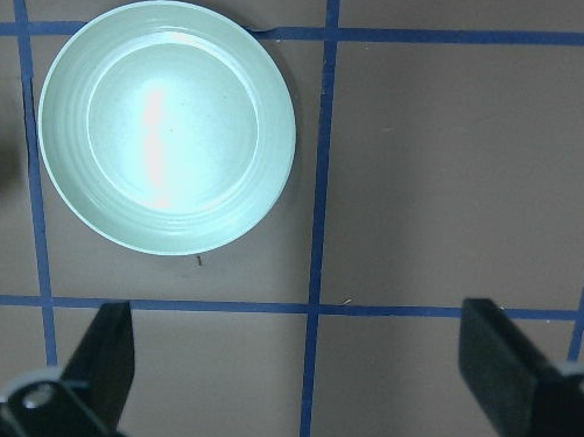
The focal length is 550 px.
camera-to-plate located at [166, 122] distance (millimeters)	432
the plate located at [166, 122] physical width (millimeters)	195
